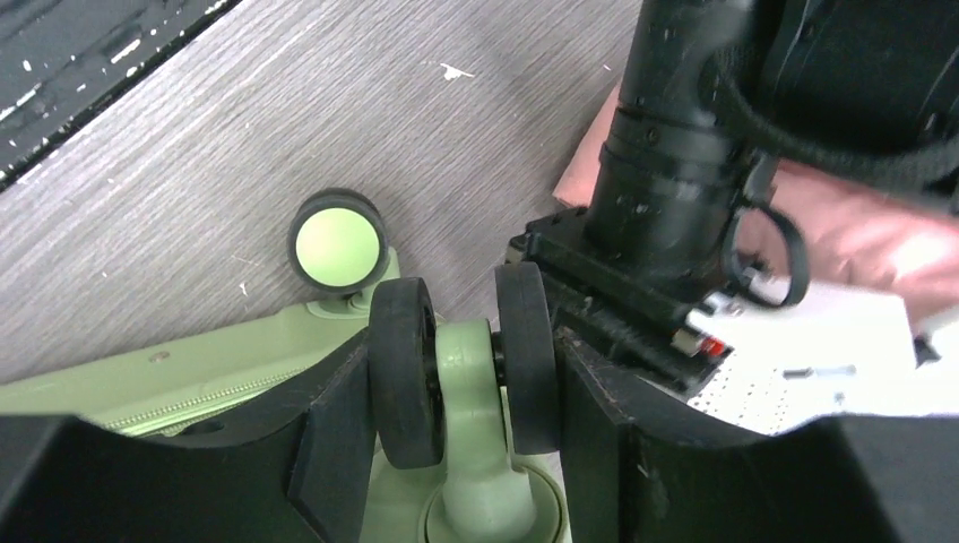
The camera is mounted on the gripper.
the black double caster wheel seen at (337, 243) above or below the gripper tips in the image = above
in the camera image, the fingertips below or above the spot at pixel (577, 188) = below
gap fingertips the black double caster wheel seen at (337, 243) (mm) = 145
